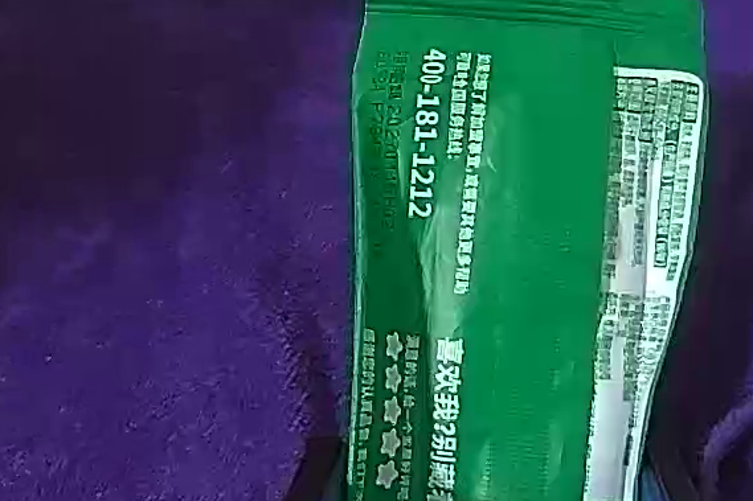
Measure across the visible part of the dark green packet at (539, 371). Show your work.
Physical size ≈ 4.2 cm
Edges: (353, 356), (655, 381)
Apparent size = sqrt((655 - 353)^2 + (381 - 356)^2) = 303 px
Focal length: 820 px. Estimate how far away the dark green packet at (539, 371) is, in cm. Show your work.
Distance = focal length * physical size / apparent size = 820 * 4.2 / 303 = 11.4 cm
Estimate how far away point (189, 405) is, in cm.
15.8
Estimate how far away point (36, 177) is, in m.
0.19
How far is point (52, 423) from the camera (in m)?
0.16
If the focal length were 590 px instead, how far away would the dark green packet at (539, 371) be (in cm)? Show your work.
Distance = focal length * physical size / apparent size = 590 * 4.2 / 303 = 8.2 cm
